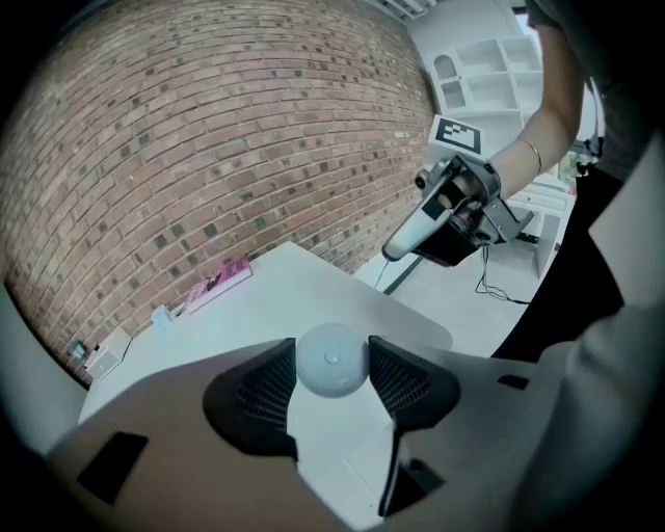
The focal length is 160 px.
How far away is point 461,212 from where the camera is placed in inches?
6.04

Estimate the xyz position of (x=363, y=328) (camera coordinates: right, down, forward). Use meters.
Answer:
(0.046, 0.094, 0.212)

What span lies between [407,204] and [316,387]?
51.86 inches

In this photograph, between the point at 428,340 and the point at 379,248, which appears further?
the point at 379,248

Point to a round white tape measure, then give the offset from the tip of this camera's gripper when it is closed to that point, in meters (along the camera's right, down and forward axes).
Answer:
[330,360], offset (-0.008, 0.009, -0.018)

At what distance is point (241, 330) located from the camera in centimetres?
27.0

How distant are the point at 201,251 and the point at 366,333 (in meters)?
0.60

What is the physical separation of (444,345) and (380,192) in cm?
94.3

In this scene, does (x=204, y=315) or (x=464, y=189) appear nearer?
(x=464, y=189)

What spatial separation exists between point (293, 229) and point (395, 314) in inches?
22.06

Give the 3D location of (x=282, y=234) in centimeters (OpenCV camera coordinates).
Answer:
(-20.6, -12.1, 63.6)

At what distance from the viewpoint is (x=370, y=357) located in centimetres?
9.2

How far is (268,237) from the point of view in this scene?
60.6cm

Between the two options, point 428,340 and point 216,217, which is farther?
point 216,217

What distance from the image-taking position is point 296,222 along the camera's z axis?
2.160 ft

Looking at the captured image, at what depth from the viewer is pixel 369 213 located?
897mm

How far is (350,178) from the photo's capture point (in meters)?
0.75

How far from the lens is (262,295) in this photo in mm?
352
